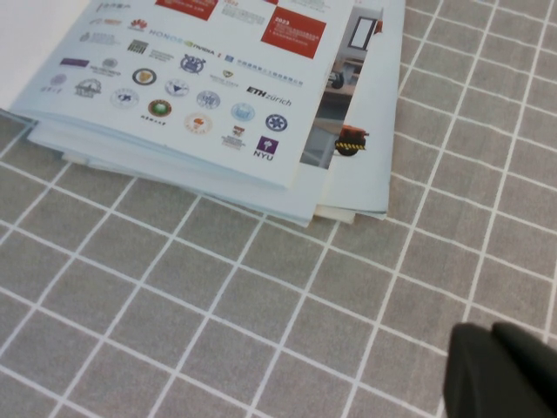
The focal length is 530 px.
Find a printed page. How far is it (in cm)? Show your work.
Location: (175, 74)
Edge pixels: (74, 26), (321, 95)
Apparent size = √((321 - 74)² + (95 - 26)²) = 256 px
True size ≈ 20.2 cm
Distance from the camera = focal length × true size / apparent size = 530 × 20.2 / 256 = 41.8 cm
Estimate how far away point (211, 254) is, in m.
0.345
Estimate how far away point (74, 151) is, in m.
0.370
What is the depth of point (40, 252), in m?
0.339
